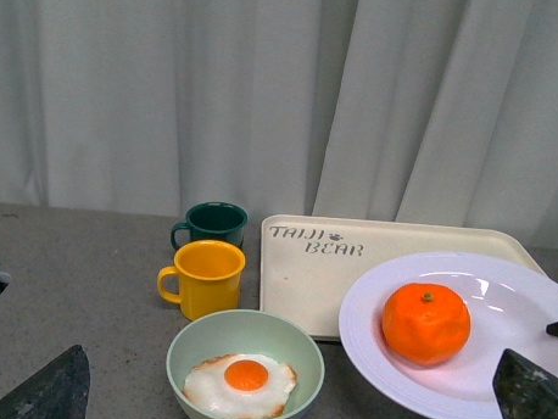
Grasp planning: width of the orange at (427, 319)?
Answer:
Roughly 7.9 centimetres
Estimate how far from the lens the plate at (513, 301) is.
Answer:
Roughly 49.3 centimetres
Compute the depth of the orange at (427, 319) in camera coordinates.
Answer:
Roughly 43.1 centimetres
